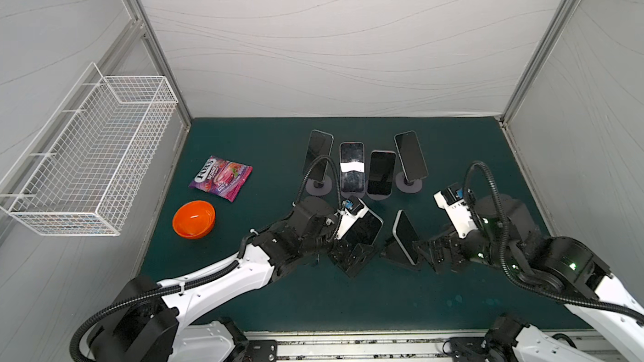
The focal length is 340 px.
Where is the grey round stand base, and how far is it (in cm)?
(313, 186), 105.5 cm
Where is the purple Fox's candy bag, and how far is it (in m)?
(220, 178), 1.043 m
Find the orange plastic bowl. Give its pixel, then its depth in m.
(195, 219), 0.951 m
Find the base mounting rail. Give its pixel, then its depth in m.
(353, 355), 0.767 m
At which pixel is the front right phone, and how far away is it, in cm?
(401, 225), 77.9 cm
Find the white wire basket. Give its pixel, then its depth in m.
(95, 155), 0.728 m
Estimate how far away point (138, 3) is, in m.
0.91
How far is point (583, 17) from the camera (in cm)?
91.2
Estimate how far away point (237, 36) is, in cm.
100.9
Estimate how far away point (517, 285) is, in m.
0.49
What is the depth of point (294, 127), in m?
1.23
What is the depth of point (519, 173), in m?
1.11
